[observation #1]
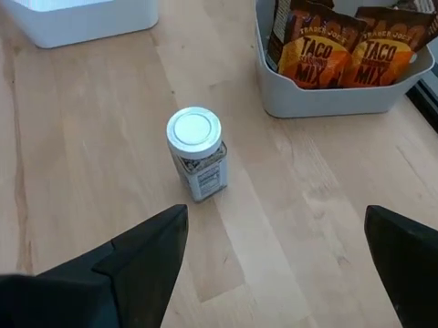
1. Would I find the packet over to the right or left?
right
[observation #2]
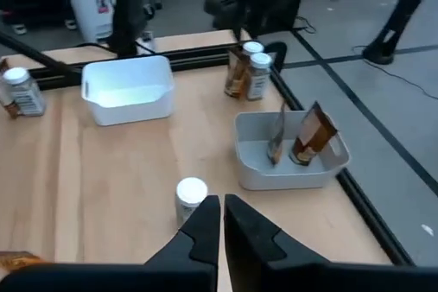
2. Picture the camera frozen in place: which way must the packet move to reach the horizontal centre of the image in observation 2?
left
